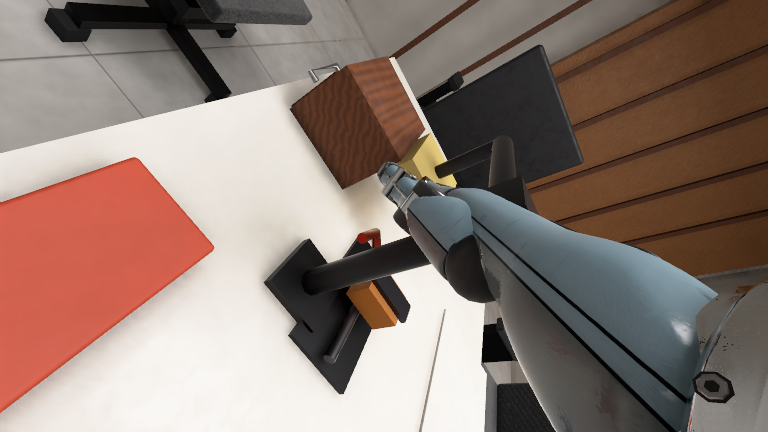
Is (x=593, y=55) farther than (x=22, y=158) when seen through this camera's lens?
Yes

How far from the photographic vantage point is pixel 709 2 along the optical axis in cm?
206.4

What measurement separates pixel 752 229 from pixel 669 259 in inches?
24.36

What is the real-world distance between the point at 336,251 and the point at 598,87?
2909 mm

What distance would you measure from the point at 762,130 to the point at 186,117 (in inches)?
147.45

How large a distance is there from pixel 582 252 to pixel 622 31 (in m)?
3.173

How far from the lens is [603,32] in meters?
2.497

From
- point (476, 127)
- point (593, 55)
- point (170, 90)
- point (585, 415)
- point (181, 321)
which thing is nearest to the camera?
point (585, 415)

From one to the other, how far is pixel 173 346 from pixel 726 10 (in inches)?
137.24

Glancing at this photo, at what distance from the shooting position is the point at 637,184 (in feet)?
9.107

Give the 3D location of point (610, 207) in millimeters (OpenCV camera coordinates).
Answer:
(2188, -82, 2920)

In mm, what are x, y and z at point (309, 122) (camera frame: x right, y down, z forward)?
(-154, -193, 626)

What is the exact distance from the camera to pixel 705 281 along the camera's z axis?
317.0 cm

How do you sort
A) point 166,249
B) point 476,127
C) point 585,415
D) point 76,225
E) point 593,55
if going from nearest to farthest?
point 585,415
point 76,225
point 166,249
point 476,127
point 593,55

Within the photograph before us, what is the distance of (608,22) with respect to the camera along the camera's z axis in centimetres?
245.7

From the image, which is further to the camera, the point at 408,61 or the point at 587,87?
the point at 408,61

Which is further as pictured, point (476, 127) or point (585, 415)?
point (476, 127)

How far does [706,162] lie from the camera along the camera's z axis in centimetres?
253.3

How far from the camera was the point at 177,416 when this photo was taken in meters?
0.319

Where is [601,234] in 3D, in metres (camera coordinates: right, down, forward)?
(2.234, 0.190, 3.106)

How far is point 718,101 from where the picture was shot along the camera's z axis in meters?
2.321

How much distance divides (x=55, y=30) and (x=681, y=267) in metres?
4.641

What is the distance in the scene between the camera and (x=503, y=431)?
1.422m
